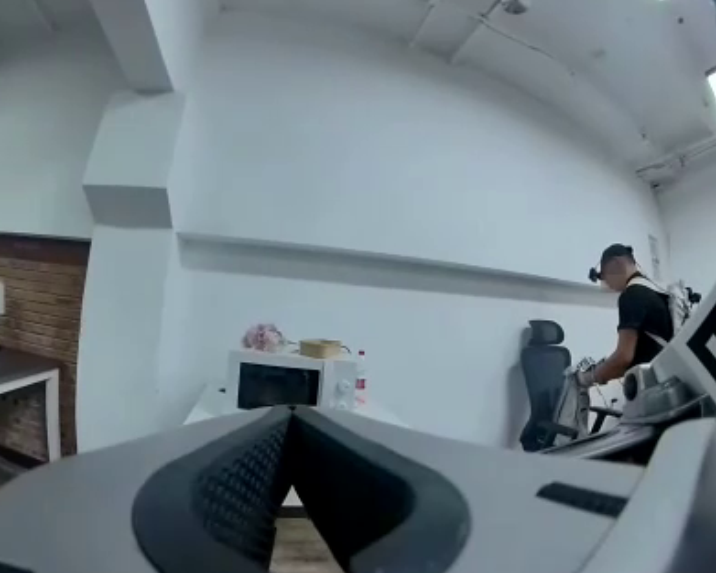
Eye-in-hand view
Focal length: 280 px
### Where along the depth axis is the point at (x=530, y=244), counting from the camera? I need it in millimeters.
1802 millimeters

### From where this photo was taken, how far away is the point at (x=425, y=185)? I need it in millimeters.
1534 millimeters

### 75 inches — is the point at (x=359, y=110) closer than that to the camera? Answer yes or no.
yes

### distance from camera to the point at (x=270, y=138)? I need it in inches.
49.0 inches

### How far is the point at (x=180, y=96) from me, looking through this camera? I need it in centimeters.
93.7 centimeters

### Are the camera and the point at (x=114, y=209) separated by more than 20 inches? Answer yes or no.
yes

